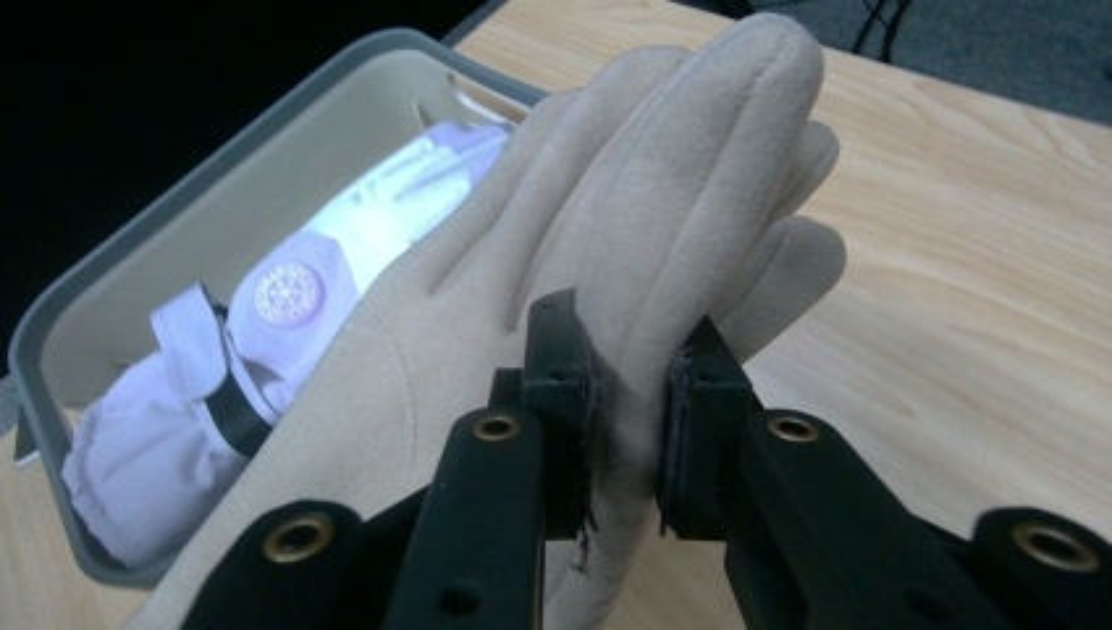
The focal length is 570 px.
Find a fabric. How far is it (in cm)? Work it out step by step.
Position in the image: (171, 434)
Edge pixels: (89, 527), (388, 158)
Size in the image = √((388 - 89)² + (527 - 158)²) = 475 px
Physical size ≈ 20.1 cm
Depth = focal length × physical size / size in the image = 570 × 20.1 / 475 = 24.1 cm
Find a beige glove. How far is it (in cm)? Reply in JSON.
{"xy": [643, 190], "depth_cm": 8.5}
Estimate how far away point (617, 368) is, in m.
0.092
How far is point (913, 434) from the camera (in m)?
0.240
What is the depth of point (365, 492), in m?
0.103
